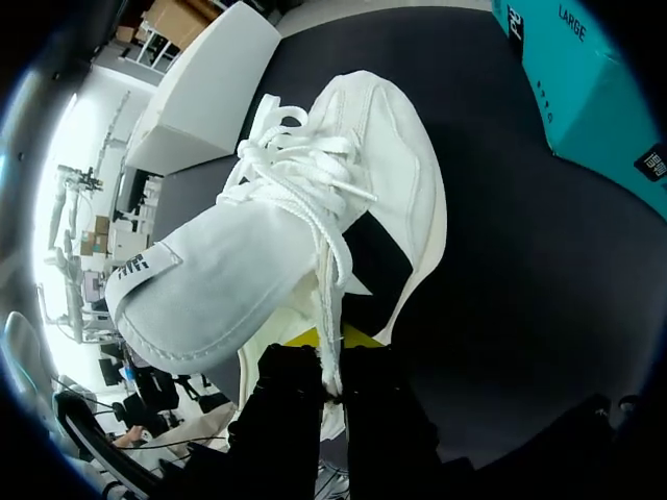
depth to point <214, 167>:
32.9cm.
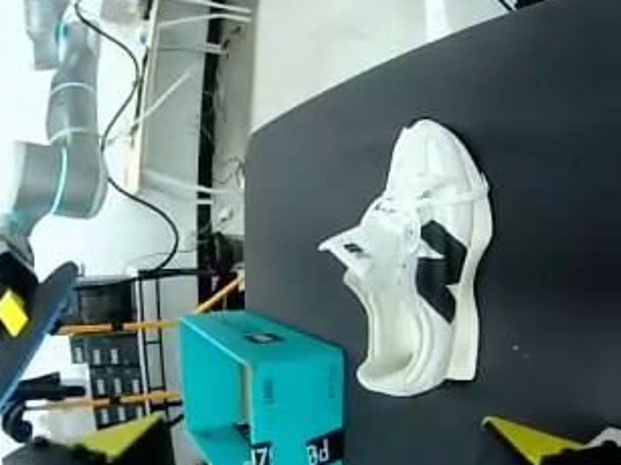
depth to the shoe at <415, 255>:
39.2cm.
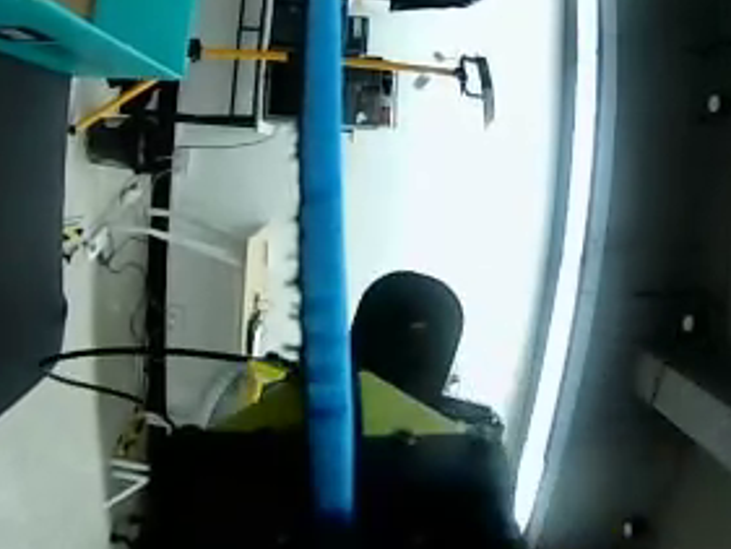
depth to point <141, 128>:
215.2cm.
